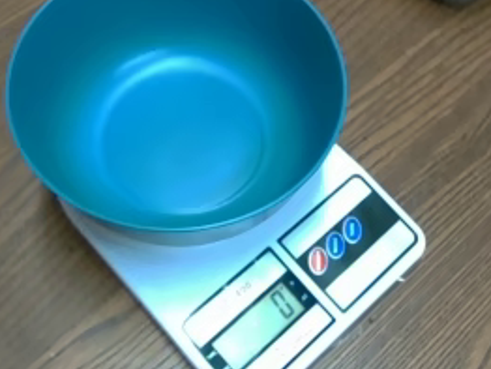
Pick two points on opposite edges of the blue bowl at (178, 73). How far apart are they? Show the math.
Physical span: about 16.7 cm
Opposite edges: (6, 91), (345, 91)
Apparent span = 345 - 6 = 339 px
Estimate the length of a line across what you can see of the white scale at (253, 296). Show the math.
Physical span: about 15.0 cm
Opposite edges: (154, 319), (343, 154)
Apparent span = sqrt((343 - 154)^2 + (319 - 154)^2) = 251 px
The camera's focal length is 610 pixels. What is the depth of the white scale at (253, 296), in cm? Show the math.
Distance = focal length * physical span / apparent span = 610 * 15.0 / 251 = 36.5 cm
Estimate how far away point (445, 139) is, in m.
0.415
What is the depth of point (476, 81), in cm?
44.0
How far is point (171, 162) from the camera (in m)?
0.352
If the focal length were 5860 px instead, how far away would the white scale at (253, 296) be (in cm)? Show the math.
Distance = focal length * physical span / apparent span = 5860 * 15.0 / 251 = 350.2 cm
